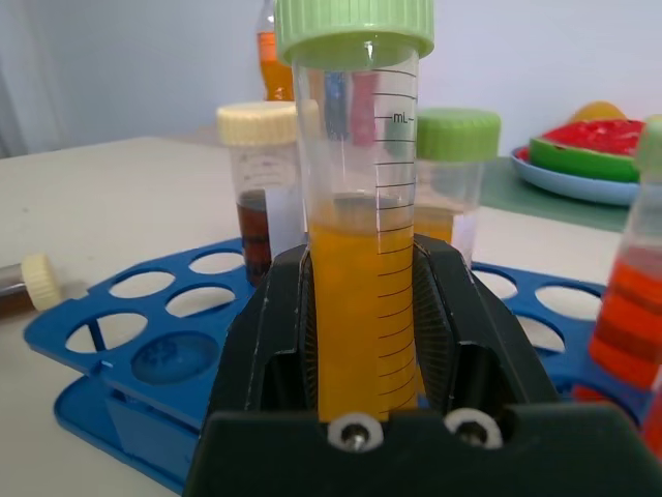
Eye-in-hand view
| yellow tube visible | Yes |
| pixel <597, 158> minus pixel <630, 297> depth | 24.5 cm |
